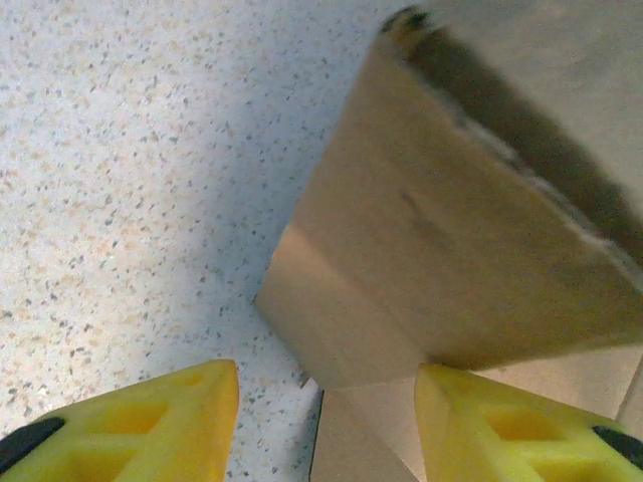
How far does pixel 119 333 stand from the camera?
17.4 cm

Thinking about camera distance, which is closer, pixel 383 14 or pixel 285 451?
pixel 285 451

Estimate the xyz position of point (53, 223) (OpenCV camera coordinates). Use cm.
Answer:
(-12.3, -0.8, 17.8)

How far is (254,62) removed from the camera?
0.244m

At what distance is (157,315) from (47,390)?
50 millimetres

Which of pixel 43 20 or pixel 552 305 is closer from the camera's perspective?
pixel 552 305

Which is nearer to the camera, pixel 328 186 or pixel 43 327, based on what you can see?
pixel 328 186

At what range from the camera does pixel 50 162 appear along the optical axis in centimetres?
18.6

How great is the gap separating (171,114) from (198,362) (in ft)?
0.434

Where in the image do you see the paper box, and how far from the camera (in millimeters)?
[472, 241], 58 millimeters

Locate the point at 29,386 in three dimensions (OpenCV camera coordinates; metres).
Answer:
(-0.119, 0.059, 0.157)

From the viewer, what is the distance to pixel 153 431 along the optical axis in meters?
0.061

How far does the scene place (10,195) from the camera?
17.6cm

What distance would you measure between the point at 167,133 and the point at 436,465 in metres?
0.199

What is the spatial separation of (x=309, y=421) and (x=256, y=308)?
0.061 meters

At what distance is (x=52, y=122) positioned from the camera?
192 millimetres

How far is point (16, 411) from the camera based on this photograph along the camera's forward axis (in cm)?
15.4

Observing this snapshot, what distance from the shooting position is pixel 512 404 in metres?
0.070
